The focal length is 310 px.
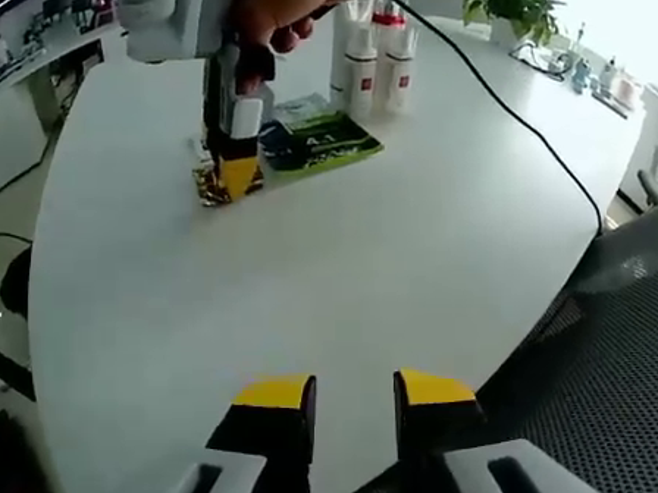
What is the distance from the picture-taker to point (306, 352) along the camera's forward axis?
179mm

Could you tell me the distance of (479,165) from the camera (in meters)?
0.311

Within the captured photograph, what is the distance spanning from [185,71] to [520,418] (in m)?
0.699

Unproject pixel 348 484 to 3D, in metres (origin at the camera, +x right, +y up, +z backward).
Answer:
(0.008, -0.127, -0.129)

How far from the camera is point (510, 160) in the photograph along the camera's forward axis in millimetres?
324

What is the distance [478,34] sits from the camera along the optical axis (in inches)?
38.56

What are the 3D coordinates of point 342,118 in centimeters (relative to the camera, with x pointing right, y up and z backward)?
(1.5, 15.3, -34.9)

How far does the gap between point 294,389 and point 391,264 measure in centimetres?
14.5

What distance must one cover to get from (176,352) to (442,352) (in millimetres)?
169

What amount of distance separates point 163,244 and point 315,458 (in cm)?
19.1

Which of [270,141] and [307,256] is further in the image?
[270,141]

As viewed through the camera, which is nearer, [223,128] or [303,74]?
[223,128]

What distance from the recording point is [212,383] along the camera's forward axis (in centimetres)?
16.3

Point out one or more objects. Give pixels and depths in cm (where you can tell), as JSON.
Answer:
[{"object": "cable", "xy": [513, 113]}, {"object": "dark packet", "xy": [320, 144], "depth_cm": 31.1}]

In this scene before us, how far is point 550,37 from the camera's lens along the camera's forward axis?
2.477 feet

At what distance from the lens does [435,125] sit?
1.186 ft

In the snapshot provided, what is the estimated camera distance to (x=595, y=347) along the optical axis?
0.153m

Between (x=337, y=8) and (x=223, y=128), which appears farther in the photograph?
(x=337, y=8)
